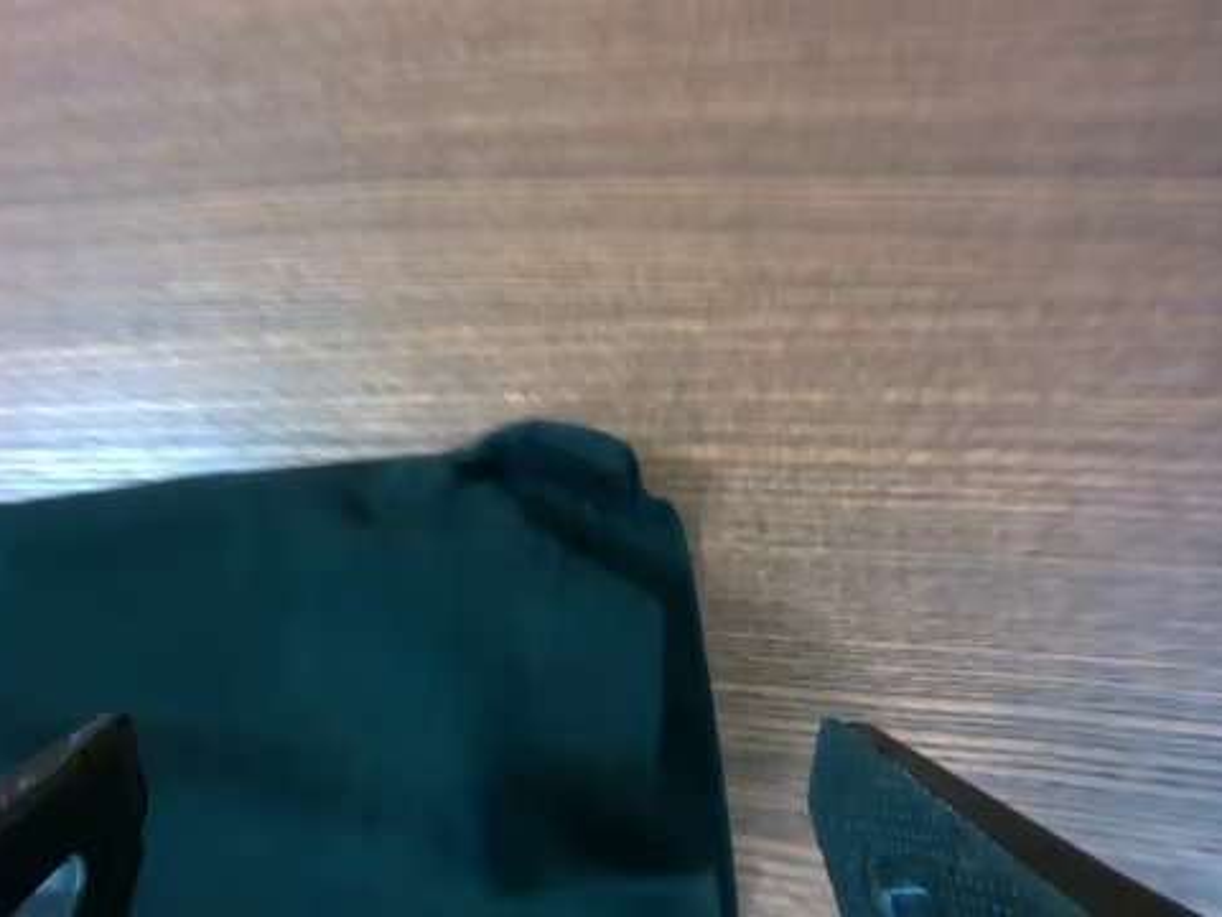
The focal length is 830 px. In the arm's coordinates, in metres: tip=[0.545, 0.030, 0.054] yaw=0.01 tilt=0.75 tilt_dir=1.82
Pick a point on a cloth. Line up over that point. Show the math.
Cloth: at (388, 638)
Where the gripper would land: (567, 741)
Offset right in the image ~ -0.036 m
Offset up in the image ~ 0.019 m
Image right, in the arm's axes = (cos(yaw), sin(yaw)) = (cos(0.01), sin(0.01)) = (1.000, 0.010)
Image up, in the arm's axes = (-sin(yaw), cos(yaw)) = (-0.010, 1.000)
Move = offset right * image right + offset up * image up = -0.036 * (1.000, 0.010) + 0.019 * (-0.010, 1.000) = (-0.036, 0.019) m
New position = tip + move = (0.545, 0.030) + (-0.036, 0.019) = (0.509, 0.049) m
Distance to move = sqrt((-0.036)**2 + 0.019**2) = 0.041 m
Lined up before the move (within 0.02 m)? 0.041 >= 0.02, so no
